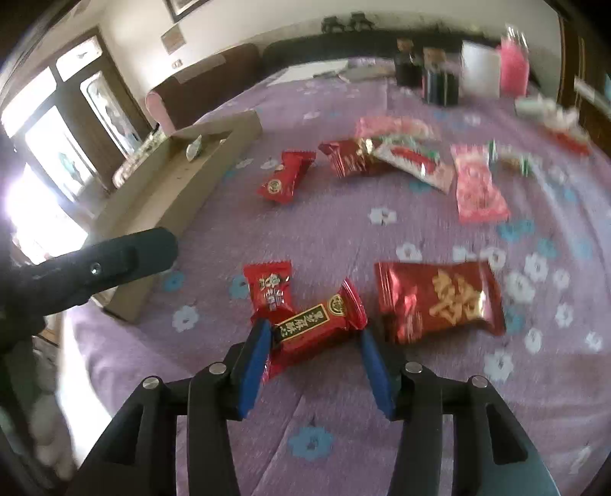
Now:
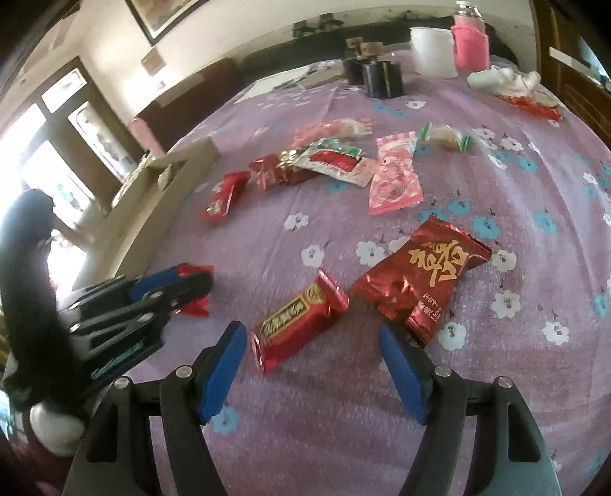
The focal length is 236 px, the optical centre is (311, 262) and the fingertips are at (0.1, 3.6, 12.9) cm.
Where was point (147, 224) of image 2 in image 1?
[180, 197]
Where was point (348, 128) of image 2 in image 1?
[419, 129]
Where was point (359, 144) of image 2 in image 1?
[432, 148]
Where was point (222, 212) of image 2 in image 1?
[285, 193]
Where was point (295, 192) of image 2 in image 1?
[374, 184]
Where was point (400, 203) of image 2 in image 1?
[488, 215]
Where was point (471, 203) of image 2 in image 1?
[535, 225]
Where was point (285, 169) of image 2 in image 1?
[364, 158]
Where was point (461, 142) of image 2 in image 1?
[523, 166]
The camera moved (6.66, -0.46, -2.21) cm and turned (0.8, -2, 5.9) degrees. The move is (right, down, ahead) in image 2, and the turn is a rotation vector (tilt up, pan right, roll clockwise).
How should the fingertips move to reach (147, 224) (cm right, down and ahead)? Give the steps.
Match in image 1: (180, 197)
Lens distortion: too large to triangulate
Depth by eye ≈ 21.6 cm
Right of the camera ≈ -18.6 cm
Down from the camera ≈ -4.3 cm
Offset = (right, down, depth) - fingertips = (-18.6, -4.3, 21.6) - (0.1, 3.6, 12.9) = (-18.7, -7.9, 8.7) cm
Would closing now pinch that exact spot? no
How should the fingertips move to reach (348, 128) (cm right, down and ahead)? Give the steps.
Match in image 1: (419, 129)
Lens distortion: too large to triangulate
Depth by eye ≈ 22.0 cm
Right of the camera ≈ 3.9 cm
Down from the camera ≈ -14.4 cm
Offset = (right, down, depth) - fingertips = (3.9, -14.4, 22.0) - (0.1, 3.6, 12.9) = (3.8, -18.0, 9.1) cm
Would closing now pinch that exact spot? no
